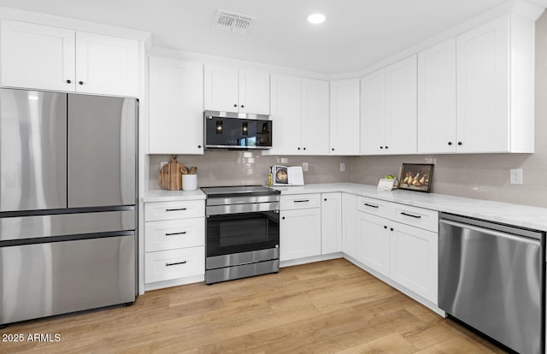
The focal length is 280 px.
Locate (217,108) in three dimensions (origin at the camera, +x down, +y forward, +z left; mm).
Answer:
(-795, 3186, 647)

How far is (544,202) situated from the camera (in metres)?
2.12

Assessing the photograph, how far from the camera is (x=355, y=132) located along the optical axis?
12.2 feet

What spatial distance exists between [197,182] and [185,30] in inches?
63.8

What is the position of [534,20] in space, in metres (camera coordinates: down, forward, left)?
(-1.22, 2.16, -2.05)

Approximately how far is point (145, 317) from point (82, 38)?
241cm

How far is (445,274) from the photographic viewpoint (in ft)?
7.08

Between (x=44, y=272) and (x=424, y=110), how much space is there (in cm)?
364

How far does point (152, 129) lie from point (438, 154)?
3050mm

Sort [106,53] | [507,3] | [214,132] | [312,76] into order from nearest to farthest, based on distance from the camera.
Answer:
[507,3]
[106,53]
[214,132]
[312,76]

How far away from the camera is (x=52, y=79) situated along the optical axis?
7.48 ft

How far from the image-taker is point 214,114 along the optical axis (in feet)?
10.0

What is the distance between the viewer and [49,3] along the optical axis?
6.86 ft

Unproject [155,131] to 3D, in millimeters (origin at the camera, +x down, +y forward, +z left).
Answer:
(-488, 2941, 1263)

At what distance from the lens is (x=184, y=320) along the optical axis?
2.21 meters

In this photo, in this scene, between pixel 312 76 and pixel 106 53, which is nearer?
pixel 106 53

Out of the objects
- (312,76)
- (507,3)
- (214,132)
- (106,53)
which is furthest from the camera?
(312,76)

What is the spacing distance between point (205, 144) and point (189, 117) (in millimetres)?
358

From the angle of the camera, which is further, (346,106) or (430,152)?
(346,106)

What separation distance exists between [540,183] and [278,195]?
2244mm

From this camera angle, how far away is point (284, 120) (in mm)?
3541

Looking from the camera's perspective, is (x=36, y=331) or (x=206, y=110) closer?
(x=36, y=331)

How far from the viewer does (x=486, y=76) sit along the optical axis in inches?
86.7
